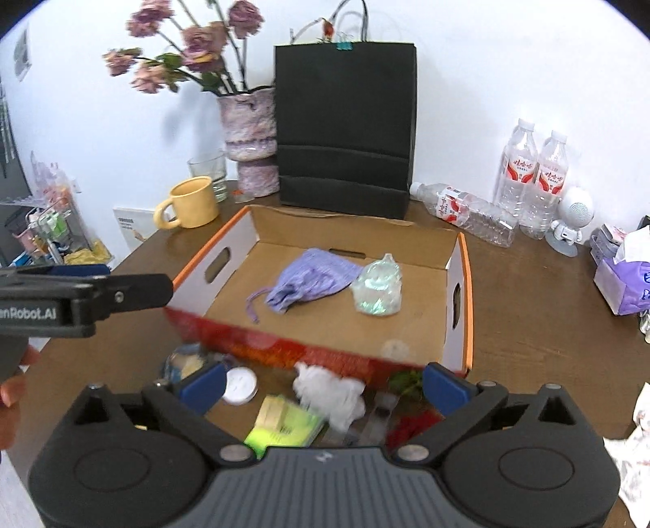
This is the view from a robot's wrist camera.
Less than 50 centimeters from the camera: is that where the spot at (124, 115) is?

No

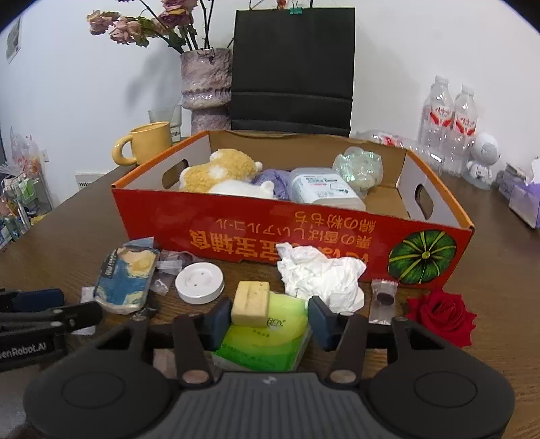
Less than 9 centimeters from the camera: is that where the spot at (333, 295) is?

No

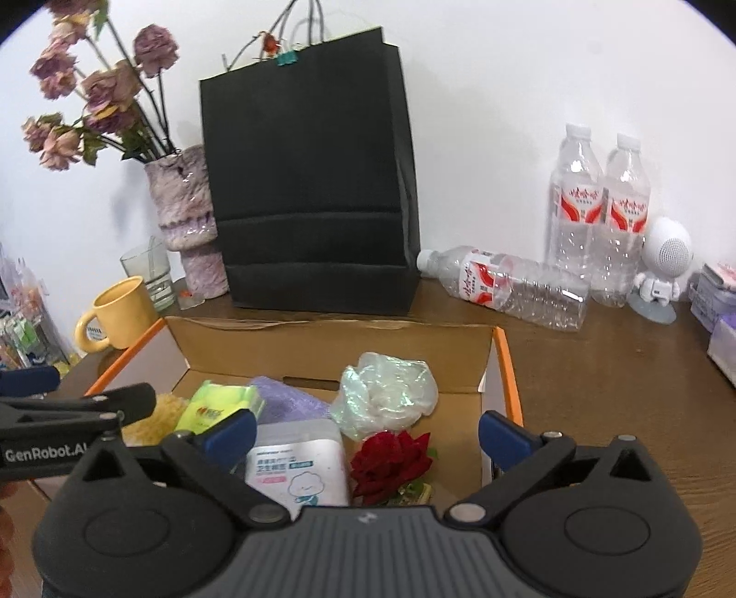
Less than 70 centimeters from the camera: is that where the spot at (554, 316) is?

Yes

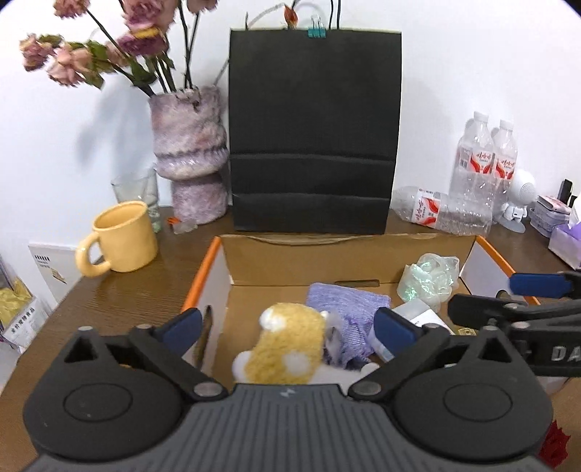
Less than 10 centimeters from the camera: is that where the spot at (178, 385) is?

Yes

